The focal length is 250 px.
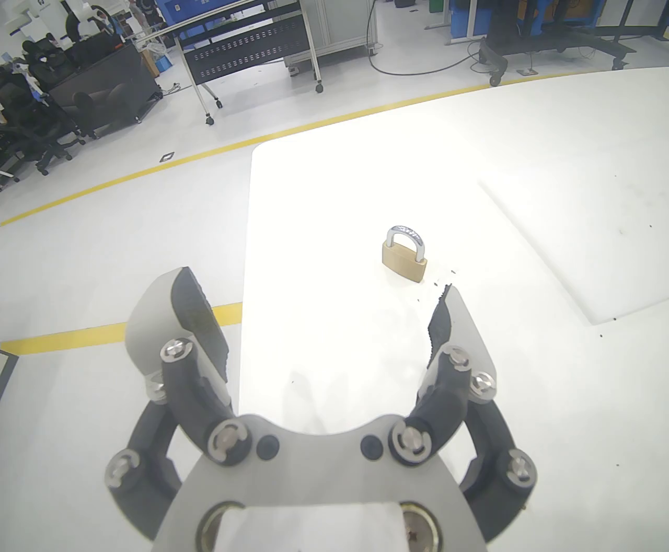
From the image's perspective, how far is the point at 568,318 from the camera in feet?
0.67

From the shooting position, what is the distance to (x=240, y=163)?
1802mm

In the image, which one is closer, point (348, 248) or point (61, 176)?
point (348, 248)

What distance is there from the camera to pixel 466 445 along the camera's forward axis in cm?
17.4

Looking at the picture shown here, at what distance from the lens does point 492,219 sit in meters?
0.27

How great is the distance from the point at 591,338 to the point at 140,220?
2.16 meters

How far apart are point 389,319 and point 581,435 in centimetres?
16.3

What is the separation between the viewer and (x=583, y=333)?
0.640 feet

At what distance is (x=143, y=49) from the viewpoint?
3.51 m

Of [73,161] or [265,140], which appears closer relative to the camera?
[265,140]

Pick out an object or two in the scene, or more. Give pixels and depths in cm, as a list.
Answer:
- lock [405, 256]: 23.5 cm

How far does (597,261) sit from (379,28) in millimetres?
4214

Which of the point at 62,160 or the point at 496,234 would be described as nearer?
the point at 496,234

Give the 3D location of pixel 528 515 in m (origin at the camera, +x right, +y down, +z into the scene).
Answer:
(0.135, 0.159, 0.146)

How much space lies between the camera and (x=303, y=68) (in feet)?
8.61

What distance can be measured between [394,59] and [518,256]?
2970 mm

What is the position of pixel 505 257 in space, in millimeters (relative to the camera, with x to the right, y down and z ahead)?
(180, -18, 244)

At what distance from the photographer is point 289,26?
1.86 meters
